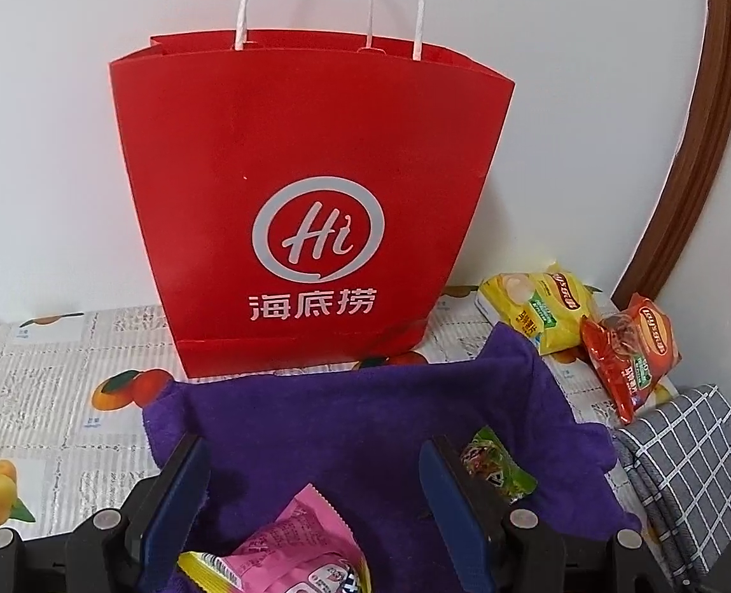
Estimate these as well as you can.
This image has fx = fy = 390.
### What depth would a depth sensor at the camera report for the yellow crisp bag located at (538,307)?
A. 39.6 cm
B. 60.9 cm
A

### What depth would a depth sensor at the camera report for the orange crisp bag located at (630,351)?
A. 61.3 cm
B. 13.3 cm
C. 22.1 cm
D. 36.8 cm
D

### What depth would a depth sensor at the camera report for the purple towel located at (354,428)?
A. 56.3 cm
B. 30.0 cm
B

### What depth would a depth sensor at the camera report for the red paper bag located at (309,186)?
A. 6.1 cm
B. 11.6 cm
C. 3.2 cm
D. 22.0 cm
D

### What depth would a depth sensor at the camera report for the green snack packet located at (497,466)?
A. 23.8 cm
B. 77.8 cm
C. 43.0 cm
D. 140.8 cm
A

### What depth would a depth sensor at the camera report for the pink snack packet located at (303,574)?
A. 9.7 cm
B. 15.9 cm
B

### camera-to-fruit-print tablecloth located at (23,408) minus camera-to-surface at (315,535)?
A. 13.5 cm
B. 2.2 cm
C. 4.1 cm
D. 7.4 cm
C

